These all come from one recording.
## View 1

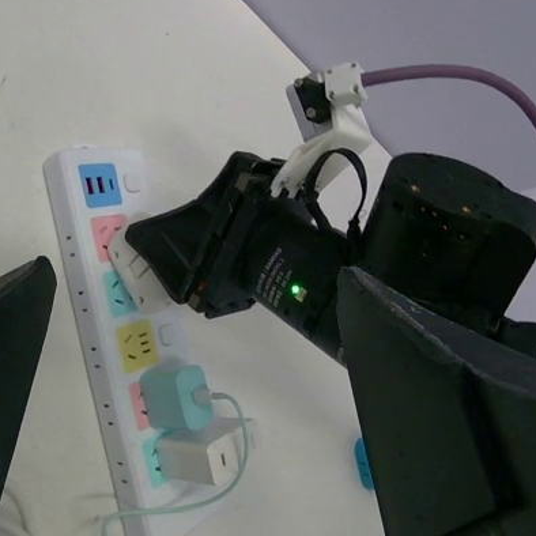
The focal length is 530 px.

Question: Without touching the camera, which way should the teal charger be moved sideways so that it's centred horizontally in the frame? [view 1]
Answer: right

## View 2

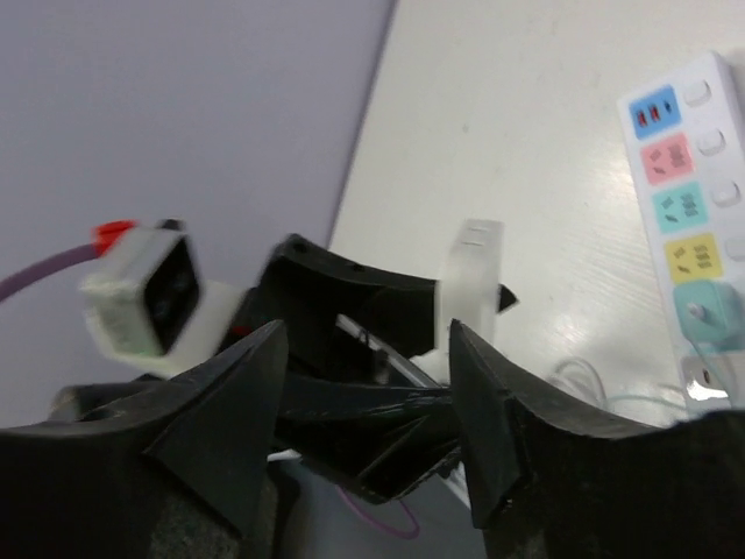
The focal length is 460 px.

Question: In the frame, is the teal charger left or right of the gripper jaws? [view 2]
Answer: right

